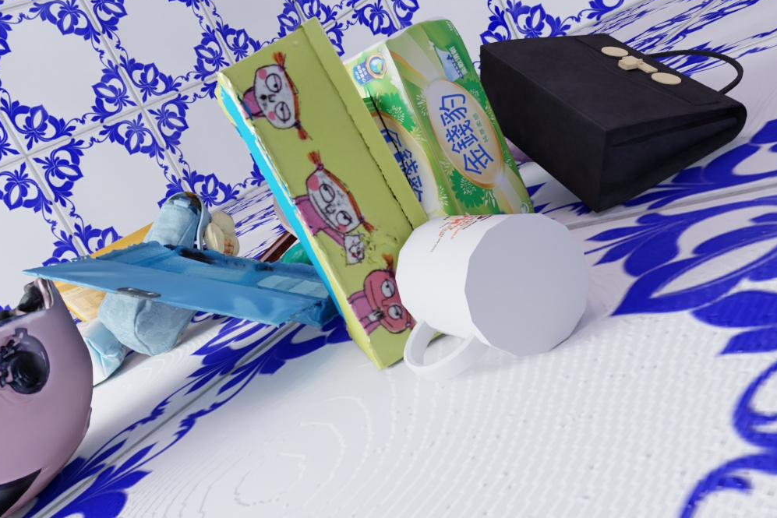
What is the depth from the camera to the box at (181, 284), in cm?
60.6
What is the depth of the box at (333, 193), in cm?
50.0
